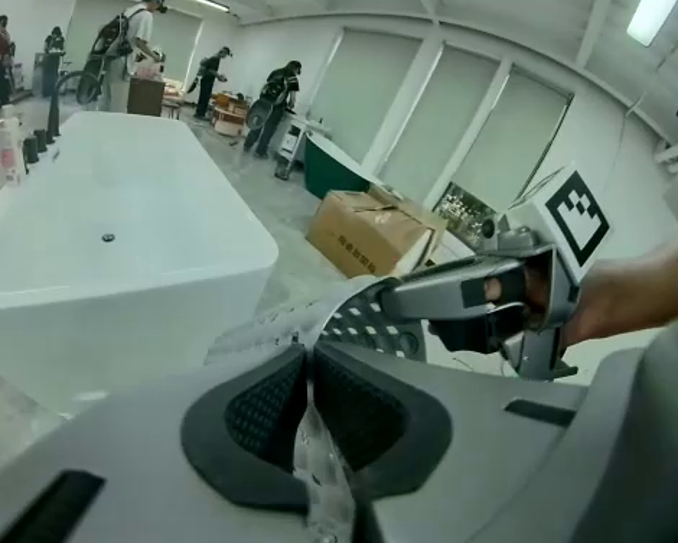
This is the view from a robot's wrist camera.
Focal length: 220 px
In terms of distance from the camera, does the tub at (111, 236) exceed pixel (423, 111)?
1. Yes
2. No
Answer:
2
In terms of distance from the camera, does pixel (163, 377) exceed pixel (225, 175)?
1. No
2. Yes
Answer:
1
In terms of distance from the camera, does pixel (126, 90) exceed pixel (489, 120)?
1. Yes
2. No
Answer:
2
